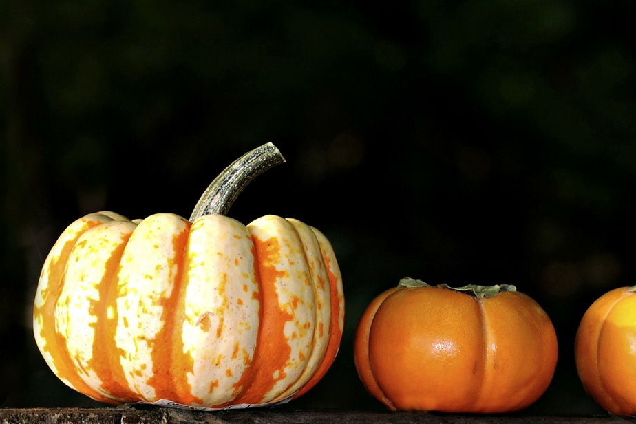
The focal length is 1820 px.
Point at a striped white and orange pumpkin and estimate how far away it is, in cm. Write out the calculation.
Position in the image: (189, 310)
Opposite edges: (34, 307), (343, 312)
Apparent size = sqrt((343 - 34)^2 + (312 - 307)^2) = 309 px
True size: about 9.8 cm
Depth = focal length * true size / apparent size = 1820 * 9.8 / 309 = 57.7 cm
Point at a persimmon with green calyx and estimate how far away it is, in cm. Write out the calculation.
Position in the image: (455, 347)
Opposite edges: (354, 345), (555, 353)
Apparent size = sqrt((555 - 354)^2 + (353 - 345)^2) = 201 px
True size: about 6.7 cm
Depth = focal length * true size / apparent size = 1820 * 6.7 / 201 = 60.7 cm
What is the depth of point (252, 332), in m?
0.571
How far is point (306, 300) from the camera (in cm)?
58.2
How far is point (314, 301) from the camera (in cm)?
58.8
